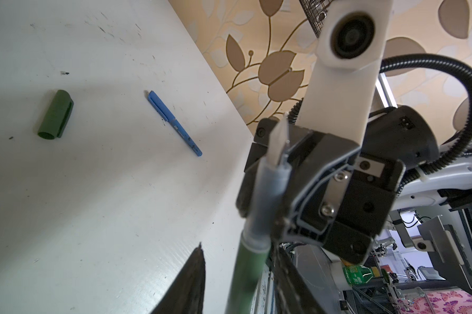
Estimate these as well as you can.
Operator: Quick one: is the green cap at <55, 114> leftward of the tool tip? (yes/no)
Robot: Yes
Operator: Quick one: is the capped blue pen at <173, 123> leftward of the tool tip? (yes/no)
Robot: Yes
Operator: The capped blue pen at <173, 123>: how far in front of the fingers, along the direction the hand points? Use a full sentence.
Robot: The capped blue pen at <173, 123> lies ahead of the gripper tips, along the gripper axis, by 10.2 in.
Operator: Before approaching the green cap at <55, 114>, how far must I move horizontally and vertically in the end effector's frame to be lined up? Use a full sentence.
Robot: The sideways and vertical offset from the gripper's axis to the green cap at <55, 114> is 7.6 in left and 1.7 in up.
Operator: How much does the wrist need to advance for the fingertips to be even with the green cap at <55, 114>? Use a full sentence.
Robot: Along the tool axis, the green cap at <55, 114> sits beyond the tool tip by 5.0 in.
